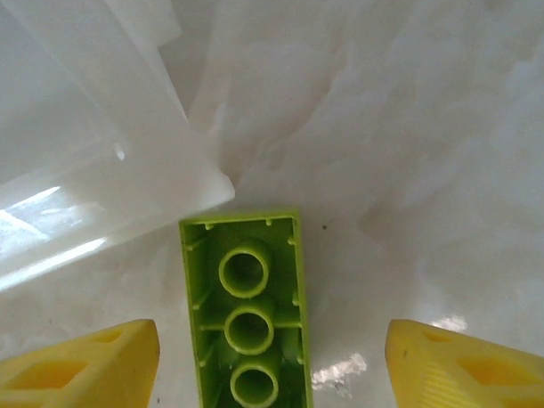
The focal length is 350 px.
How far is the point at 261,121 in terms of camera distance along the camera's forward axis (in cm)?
11.1

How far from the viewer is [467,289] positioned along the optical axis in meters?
0.11

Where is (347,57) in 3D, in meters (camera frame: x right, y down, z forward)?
(0.023, -0.045, 0.107)

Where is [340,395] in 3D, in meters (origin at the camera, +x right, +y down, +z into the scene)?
(0.023, 0.064, 0.117)

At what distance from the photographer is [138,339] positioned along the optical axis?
0.08m

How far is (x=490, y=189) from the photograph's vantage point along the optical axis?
0.11m

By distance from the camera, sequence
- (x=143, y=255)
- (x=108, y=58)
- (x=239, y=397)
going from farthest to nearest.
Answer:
(x=143, y=255) > (x=239, y=397) > (x=108, y=58)

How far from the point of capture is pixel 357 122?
10.8cm

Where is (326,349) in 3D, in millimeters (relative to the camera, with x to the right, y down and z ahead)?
(18, 48, 116)

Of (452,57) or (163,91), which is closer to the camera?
(163,91)

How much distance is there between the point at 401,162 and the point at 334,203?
2.4cm

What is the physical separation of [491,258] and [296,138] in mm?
71

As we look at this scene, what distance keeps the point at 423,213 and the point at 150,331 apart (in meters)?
0.09

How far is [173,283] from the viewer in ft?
0.39

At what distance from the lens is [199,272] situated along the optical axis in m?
0.10

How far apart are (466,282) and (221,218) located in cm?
7.9

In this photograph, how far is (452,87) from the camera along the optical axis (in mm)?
105

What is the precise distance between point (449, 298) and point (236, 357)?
6.9 cm

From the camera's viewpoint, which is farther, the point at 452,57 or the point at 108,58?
the point at 452,57

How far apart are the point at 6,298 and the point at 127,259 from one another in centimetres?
4.9

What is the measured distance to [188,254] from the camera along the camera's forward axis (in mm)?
92

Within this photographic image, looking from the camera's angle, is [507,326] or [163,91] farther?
[507,326]

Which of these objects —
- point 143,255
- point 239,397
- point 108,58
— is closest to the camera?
point 108,58
